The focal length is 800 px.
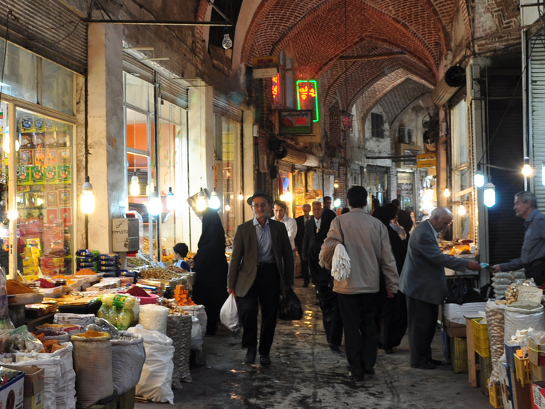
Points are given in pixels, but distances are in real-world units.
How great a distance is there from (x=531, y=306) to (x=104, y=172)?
215 inches

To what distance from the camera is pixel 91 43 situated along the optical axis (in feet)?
32.5

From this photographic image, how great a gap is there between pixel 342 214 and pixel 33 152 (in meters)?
3.45

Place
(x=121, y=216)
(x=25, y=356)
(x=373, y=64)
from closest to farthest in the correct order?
(x=25, y=356) < (x=121, y=216) < (x=373, y=64)

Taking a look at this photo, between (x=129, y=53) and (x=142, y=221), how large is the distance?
9.23 feet

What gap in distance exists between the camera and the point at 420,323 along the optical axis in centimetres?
864

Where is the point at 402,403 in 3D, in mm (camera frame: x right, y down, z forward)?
(1102, 1693, 7137)

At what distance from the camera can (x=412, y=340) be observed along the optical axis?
868cm

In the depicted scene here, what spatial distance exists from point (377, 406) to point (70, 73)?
5384 millimetres

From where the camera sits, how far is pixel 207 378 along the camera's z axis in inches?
313

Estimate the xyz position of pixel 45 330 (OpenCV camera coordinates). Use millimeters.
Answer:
(-1731, 957, 6025)

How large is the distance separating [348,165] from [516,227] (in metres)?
21.6

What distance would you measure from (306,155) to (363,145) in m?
12.8

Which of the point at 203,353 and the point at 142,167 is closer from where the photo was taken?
the point at 203,353

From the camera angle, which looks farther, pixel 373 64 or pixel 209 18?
pixel 373 64

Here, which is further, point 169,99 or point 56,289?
point 169,99

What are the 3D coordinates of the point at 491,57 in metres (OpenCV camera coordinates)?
(3.80, -2.58, 14.19)

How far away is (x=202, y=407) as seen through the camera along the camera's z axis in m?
6.85

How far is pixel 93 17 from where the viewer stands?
9789 mm

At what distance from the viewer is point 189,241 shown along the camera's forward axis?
53.7ft

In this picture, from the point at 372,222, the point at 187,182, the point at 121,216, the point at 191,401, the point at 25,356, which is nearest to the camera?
the point at 25,356

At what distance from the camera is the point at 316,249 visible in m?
12.8

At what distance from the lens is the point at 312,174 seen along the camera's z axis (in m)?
32.2
